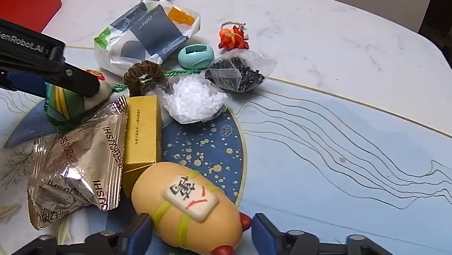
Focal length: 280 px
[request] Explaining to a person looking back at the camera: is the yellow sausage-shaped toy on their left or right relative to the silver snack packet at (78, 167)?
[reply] Left
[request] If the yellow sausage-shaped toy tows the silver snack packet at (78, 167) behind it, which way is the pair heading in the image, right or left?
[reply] Right
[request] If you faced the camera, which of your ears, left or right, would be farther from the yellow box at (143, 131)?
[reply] Left
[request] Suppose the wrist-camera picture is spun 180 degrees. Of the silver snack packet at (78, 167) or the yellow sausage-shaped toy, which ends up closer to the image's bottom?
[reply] The silver snack packet
